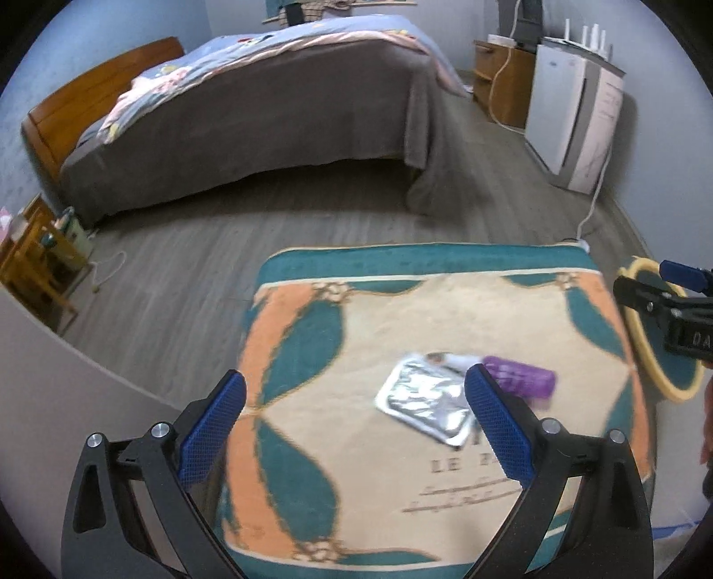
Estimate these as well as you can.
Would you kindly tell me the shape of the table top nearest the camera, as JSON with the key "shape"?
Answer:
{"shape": "rectangular"}
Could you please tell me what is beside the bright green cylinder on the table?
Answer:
The cylinder on the table is actually purple rather than green, and a silvery foil item lies beside it.
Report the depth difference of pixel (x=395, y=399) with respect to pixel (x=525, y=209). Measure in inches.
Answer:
Approximately -19.4 in
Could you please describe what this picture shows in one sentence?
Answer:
The picture shows a bedroom seen from above a small cloth-covered surface holding a few small items, with gripper fingers in the foreground and a bed in the background.
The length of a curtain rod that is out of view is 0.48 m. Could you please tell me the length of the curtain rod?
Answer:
The curtain rod is 0.48 m long.
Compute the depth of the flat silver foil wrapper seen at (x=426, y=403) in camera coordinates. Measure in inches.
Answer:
Approximately 9.7 in
